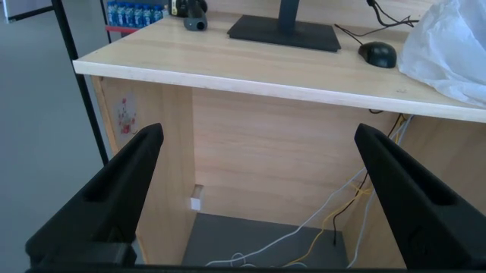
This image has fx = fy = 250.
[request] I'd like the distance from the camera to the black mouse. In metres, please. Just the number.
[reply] 0.439
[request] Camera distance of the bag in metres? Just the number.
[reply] 0.354
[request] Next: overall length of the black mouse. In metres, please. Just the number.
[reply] 0.069
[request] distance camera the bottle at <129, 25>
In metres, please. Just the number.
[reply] 1.391
